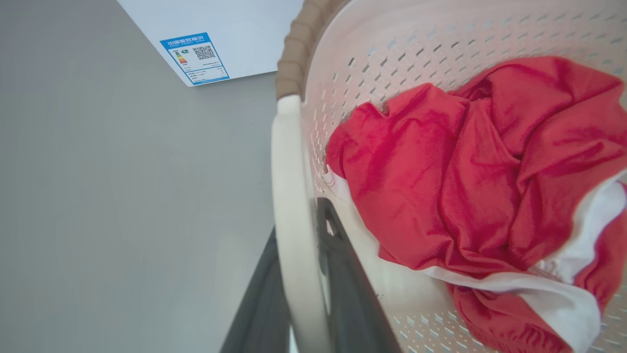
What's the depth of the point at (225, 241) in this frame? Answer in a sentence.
In camera coordinates, the point at (225, 241) has a depth of 0.238 m.
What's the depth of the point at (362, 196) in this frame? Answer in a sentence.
In camera coordinates, the point at (362, 196) has a depth of 0.212 m.
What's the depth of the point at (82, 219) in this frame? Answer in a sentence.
In camera coordinates, the point at (82, 219) has a depth of 0.239 m.
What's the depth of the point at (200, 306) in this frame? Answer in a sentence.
In camera coordinates, the point at (200, 306) has a depth of 0.234 m.
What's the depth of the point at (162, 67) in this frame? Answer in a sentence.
In camera coordinates, the point at (162, 67) has a depth of 0.248 m.
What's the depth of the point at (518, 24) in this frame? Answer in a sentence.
In camera coordinates, the point at (518, 24) has a depth of 0.145 m.
